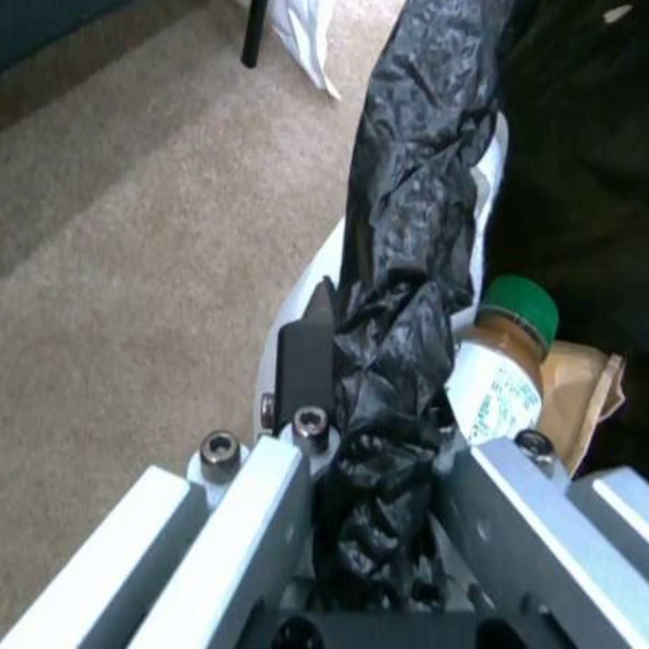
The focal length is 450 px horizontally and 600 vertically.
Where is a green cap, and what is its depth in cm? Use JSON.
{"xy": [516, 298], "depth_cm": 24.3}
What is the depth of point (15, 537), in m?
0.379
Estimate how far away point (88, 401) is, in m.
0.440
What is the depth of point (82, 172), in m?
0.542
